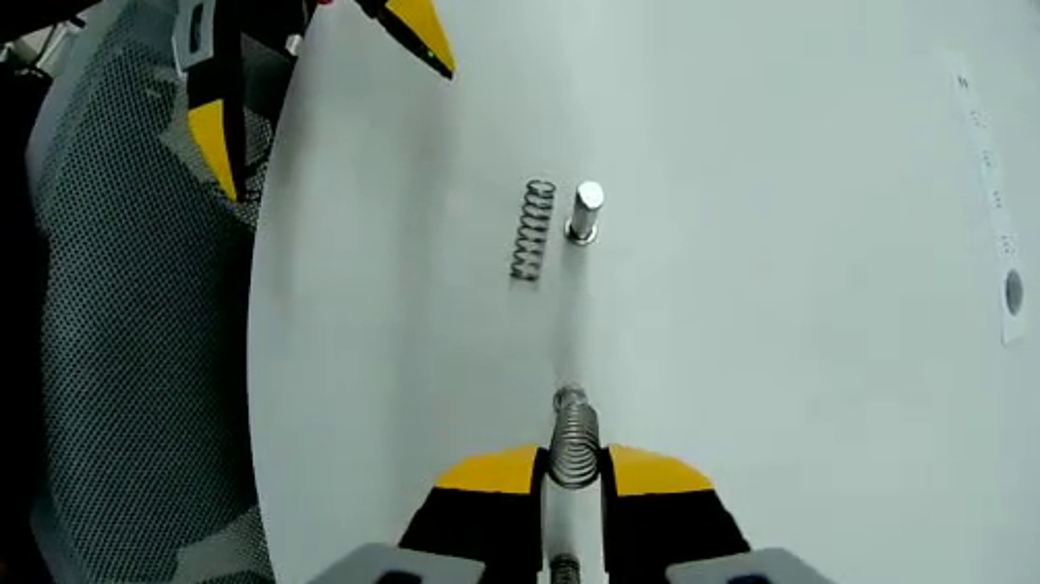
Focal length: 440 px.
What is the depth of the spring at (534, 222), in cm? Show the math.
Actual size ≈ 5.4 cm
Edges: (523, 278), (543, 180)
Size in pixels = √((543 − 523)² + (278 − 180)²) = 100 px
Depth = focal length × actual size ÷ size in pixels = 440 × 5.4 ÷ 100 = 23.8 cm
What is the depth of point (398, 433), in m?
0.204
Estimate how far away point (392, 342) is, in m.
0.215
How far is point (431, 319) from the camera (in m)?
0.219
